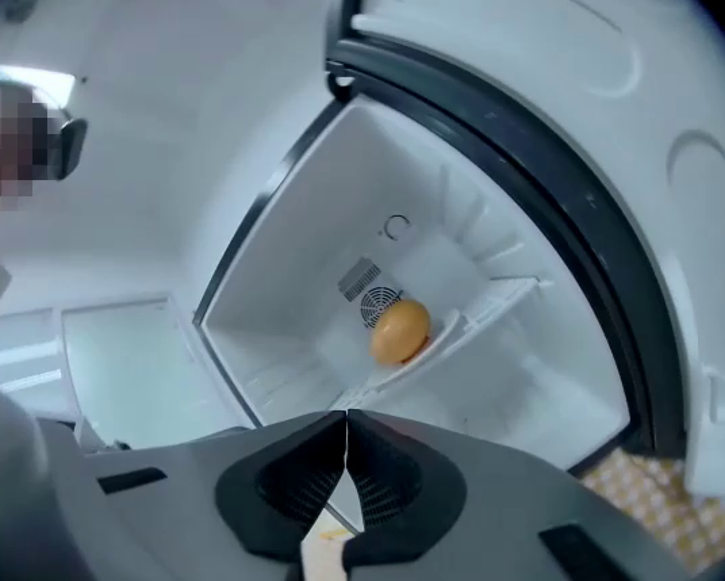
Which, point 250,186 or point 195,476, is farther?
point 250,186

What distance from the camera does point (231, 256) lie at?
0.23 m

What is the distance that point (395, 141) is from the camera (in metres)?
0.19

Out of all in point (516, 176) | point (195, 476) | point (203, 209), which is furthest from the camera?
point (203, 209)

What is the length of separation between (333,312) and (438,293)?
21.3 cm

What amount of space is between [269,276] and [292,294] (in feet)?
0.33

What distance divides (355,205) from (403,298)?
7.21 inches

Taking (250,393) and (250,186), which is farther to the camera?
(250,186)

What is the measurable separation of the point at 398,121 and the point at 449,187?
79 mm

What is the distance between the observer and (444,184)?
0.626 feet

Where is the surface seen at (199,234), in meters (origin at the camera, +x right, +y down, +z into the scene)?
(-1.429, -0.523, 1.492)

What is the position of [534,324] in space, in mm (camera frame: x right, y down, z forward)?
(233, 41, 229)

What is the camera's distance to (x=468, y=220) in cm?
21.0

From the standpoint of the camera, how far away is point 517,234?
0.15 metres

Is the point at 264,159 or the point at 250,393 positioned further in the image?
the point at 264,159

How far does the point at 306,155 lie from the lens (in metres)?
0.19

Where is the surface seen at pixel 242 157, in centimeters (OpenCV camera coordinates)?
(-88.1, -102.3, 127.4)

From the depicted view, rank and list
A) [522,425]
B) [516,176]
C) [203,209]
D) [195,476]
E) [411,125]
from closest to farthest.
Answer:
[195,476] → [516,176] → [411,125] → [522,425] → [203,209]

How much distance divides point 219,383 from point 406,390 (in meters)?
1.93

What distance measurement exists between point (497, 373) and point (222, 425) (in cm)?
197.7

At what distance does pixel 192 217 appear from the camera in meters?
1.52

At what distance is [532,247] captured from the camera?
0.14 meters

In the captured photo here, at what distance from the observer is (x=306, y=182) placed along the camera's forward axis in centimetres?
21.4
